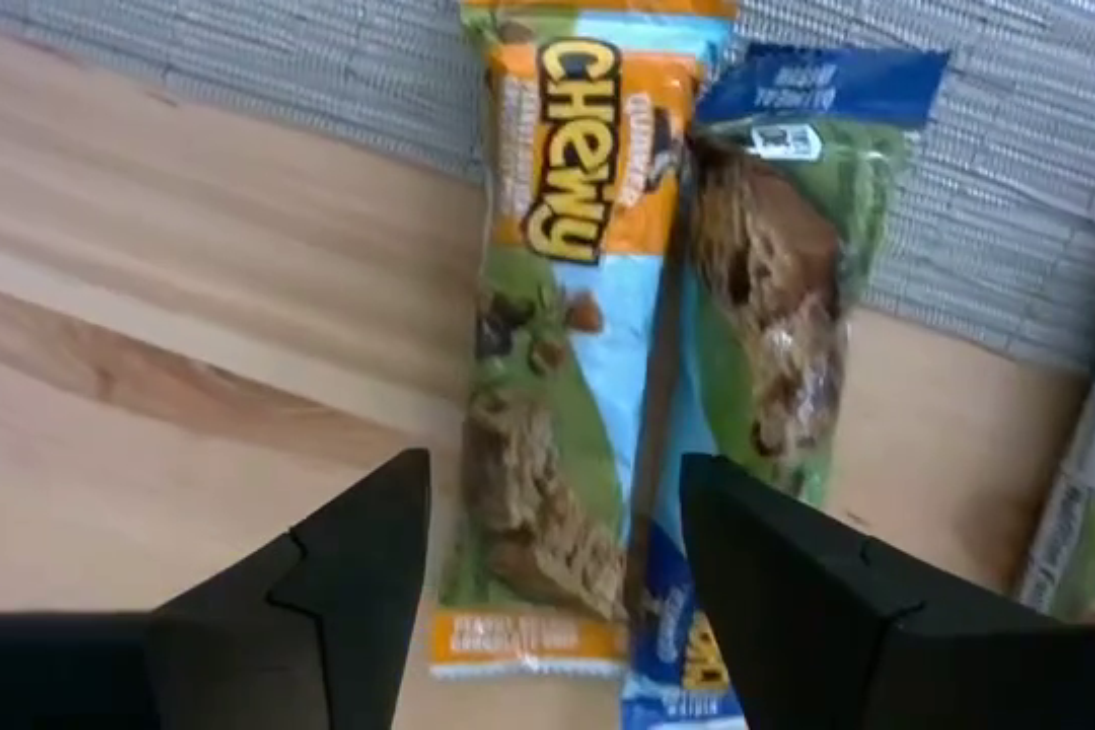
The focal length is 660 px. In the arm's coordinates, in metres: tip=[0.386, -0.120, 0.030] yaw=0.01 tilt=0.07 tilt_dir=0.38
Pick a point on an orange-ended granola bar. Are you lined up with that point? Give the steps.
Orange-ended granola bar: pixel (554, 347)
Spot straight below the gripper: (561, 468)
Offset right in the picture ~ -0.001 m
Offset up in the picture ~ 0.022 m
Picture right, in the arm's axes = (cos(yaw), sin(yaw)) = (cos(0.01), sin(0.01)) = (1.000, 0.010)
Picture up, in the arm's axes = (-sin(yaw), cos(yaw)) = (-0.010, 1.000)
Move = offset right * picture right + offset up * picture up = -0.001 * (1.000, 0.010) + 0.022 * (-0.010, 1.000) = (-0.001, 0.022) m
New position = tip + move = (0.386, -0.120) + (-0.001, 0.022) = (0.385, -0.098) m
Length of the move = sqrt((-0.001)**2 + 0.022**2) = 0.022 m
Lined up (within 0.02 m)? 0.022 >= 0.02, so no
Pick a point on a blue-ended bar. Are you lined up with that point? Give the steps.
Blue-ended bar: pixel (775, 305)
Spot straight below the gripper: (561, 468)
Offset right in the picture ~ 0.034 m
Offset up in the picture ~ 0.030 m
Picture right, in the arm's axes = (cos(yaw), sin(yaw)) = (cos(0.01), sin(0.01)) = (1.000, 0.010)
Picture up, in the arm's axes = (-sin(yaw), cos(yaw)) = (-0.010, 1.000)
Move = offset right * picture right + offset up * picture up = 0.034 * (1.000, 0.010) + 0.030 * (-0.010, 1.000) = (0.034, 0.030) m
New position = tip + move = (0.386, -0.120) + (0.034, 0.030) = (0.420, -0.090) m
Length of the move = sqrt(0.034**2 + 0.030**2) = 0.045 m
Lined up (within 0.02 m)? 0.045 >= 0.02, so no
